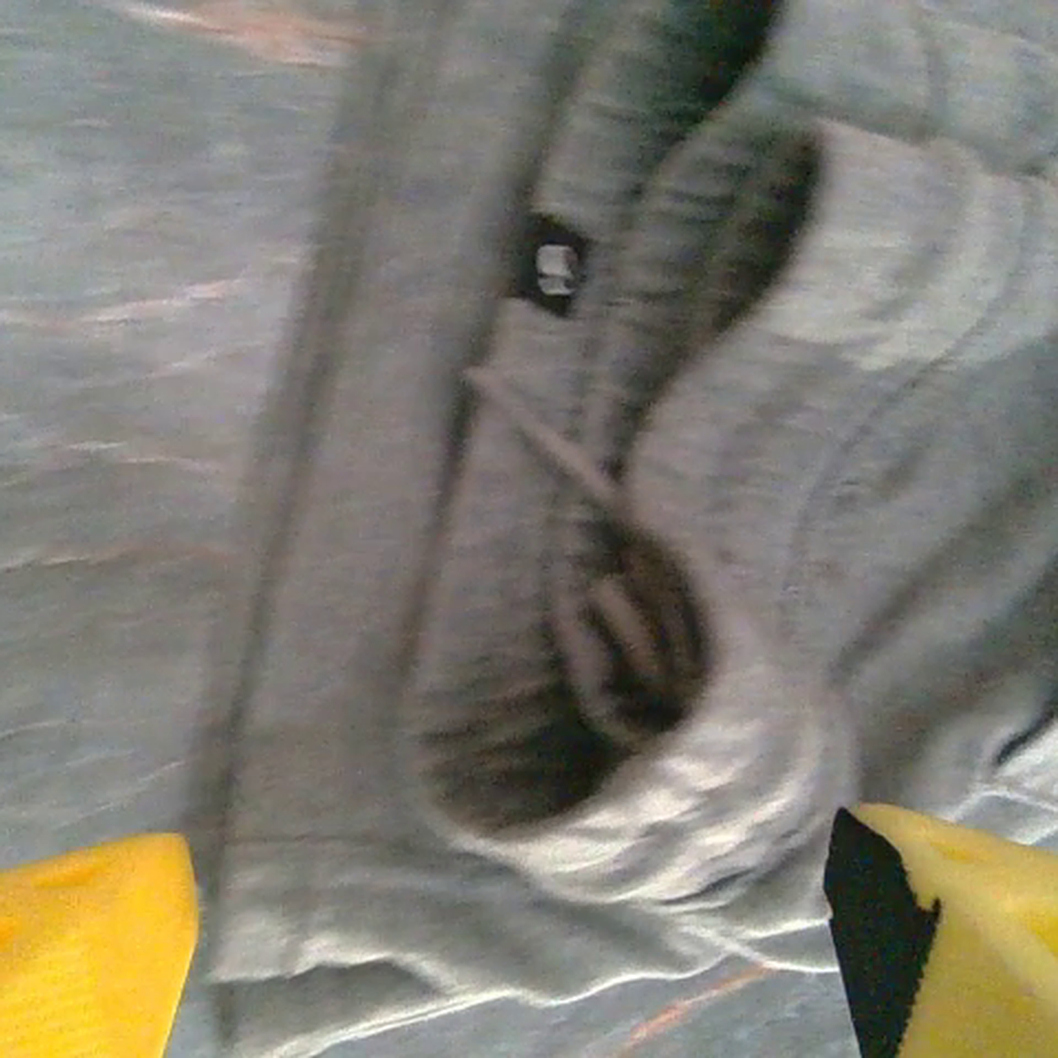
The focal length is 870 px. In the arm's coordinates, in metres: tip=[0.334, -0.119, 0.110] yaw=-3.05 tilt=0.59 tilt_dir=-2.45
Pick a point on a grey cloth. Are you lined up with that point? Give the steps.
Grey cloth: pixel (876, 369)
Spot straight below the gripper: (282, 645)
Error right in the image ≈ 0.100 m
Error up in the image ≈ 0.054 m
Image right, in the arm's axes = (cos(yaw), sin(yaw)) = (cos(-3.05), sin(-3.05)) = (-0.996, -0.091)
Image up, in the arm's axes = (-sin(yaw), cos(yaw)) = (0.091, -0.996)
Move = error right × image right + error up × image up = 0.100 × (-0.996, -0.091) + 0.054 × (0.091, -0.996) = (-0.095, -0.063) m
Goal = tip + move = (0.334, -0.119) + (-0.095, -0.063) = (0.239, -0.182) m
Length of the move = √((-0.095)² + (-0.063)²) = 0.114 m
Lined up (within 0.02 m)? 0.114 ≥ 0.02, so no
